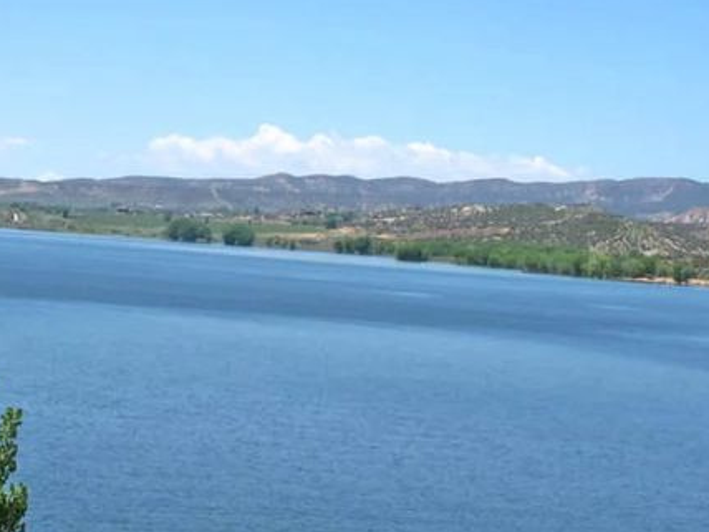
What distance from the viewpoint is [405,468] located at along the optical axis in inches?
2223

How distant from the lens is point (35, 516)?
42997mm

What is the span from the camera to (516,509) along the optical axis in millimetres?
49868

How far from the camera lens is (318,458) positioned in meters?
57.2

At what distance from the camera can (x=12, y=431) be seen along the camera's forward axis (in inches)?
797

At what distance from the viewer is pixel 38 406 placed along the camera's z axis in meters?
65.0
